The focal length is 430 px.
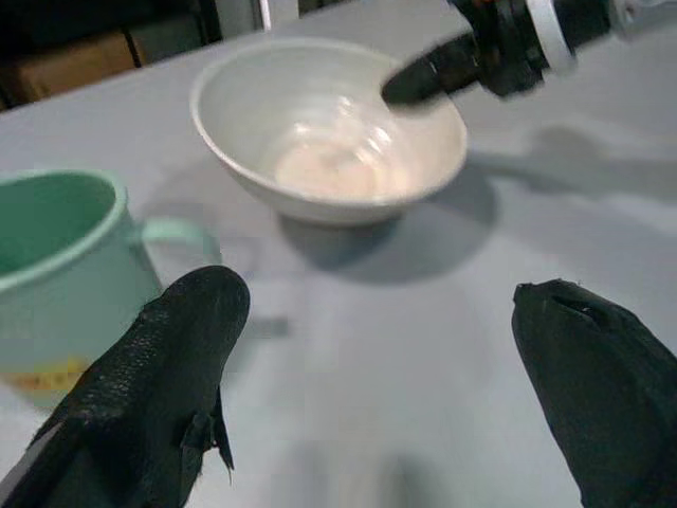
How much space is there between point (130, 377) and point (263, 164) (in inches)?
9.89

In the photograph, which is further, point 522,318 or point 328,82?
point 328,82

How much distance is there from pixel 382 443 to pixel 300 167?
0.193 metres

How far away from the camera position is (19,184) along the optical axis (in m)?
0.172

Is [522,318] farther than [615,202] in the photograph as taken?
No

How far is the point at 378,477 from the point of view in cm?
17.4

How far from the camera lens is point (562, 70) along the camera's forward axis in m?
0.237

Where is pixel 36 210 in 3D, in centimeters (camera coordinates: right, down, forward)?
(-12.7, -1.8, 17.9)

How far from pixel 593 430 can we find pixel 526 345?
2.4 centimetres

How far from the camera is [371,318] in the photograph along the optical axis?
0.233 meters

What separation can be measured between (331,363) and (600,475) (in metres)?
0.151

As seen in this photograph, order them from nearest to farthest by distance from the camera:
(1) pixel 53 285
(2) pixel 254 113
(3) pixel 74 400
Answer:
(3) pixel 74 400
(1) pixel 53 285
(2) pixel 254 113

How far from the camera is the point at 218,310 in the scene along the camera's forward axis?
8.4 cm

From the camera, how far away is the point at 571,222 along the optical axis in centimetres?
28.6

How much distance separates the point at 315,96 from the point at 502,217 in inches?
6.31

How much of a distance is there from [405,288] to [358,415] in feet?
0.265

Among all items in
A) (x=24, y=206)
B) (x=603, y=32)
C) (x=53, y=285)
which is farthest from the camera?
(x=603, y=32)

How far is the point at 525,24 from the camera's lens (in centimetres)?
23.1

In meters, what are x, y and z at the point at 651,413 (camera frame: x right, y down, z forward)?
(0.046, 0.024, 0.063)

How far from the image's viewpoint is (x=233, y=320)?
0.092 meters

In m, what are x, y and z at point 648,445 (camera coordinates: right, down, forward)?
(0.045, 0.028, 0.063)

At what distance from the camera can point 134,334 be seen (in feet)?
0.222
